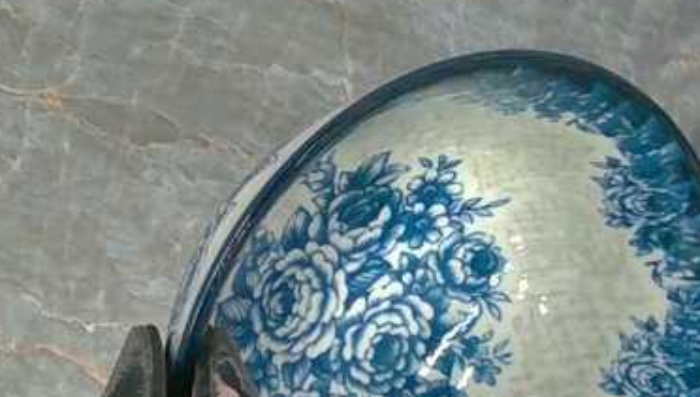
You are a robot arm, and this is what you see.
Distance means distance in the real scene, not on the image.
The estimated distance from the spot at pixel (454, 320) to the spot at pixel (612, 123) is fifty millimetres.
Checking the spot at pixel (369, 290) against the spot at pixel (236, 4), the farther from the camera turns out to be the spot at pixel (236, 4).
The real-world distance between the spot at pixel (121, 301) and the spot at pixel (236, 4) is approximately one hundred thirty-two millimetres.
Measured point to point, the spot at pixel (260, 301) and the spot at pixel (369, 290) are twenty-seven millimetres apart.
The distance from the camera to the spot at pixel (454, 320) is one hundred seventy-nine millimetres.
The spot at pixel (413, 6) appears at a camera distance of three hundred forty-three millimetres.
